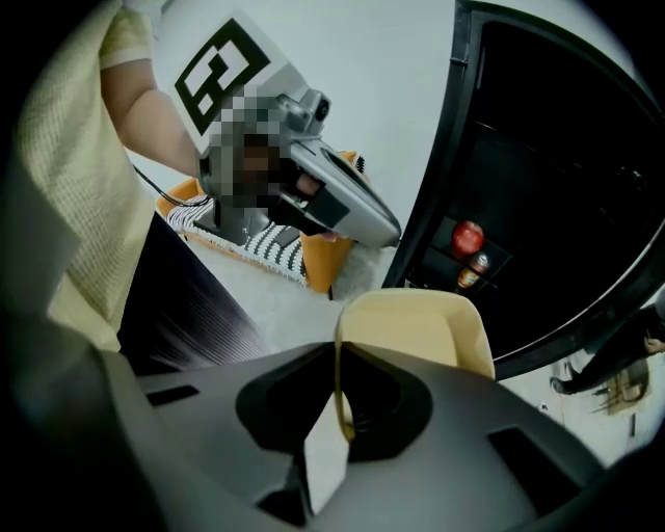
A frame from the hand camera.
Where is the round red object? on a shelf inside the black cabinet
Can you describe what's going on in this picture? A gripper holds a pale yellow container near an open black cabinet with a few items inside, while a person in a yellow top holds another grey device with a black-and-white marker on it.
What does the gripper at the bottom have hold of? the edge of a pale yellow container
Estimate how far from the lens point 318,303 is. (in centimetres) Format: JSON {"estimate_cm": 88.1}
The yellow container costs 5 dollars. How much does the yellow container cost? The yellow container costs 5 dollars.
For this photo, is point 382,256 or point 480,240 closer to the camera? Format: JSON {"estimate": "point 480,240"}
How far into the scene is the apple at 467,238, counting from the camera, in centimetres? Format: JSON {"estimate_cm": 28.8}
I want to know how far the tray at 422,326 is from the camera. (in centimetres) Format: JSON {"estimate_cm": 14.6}
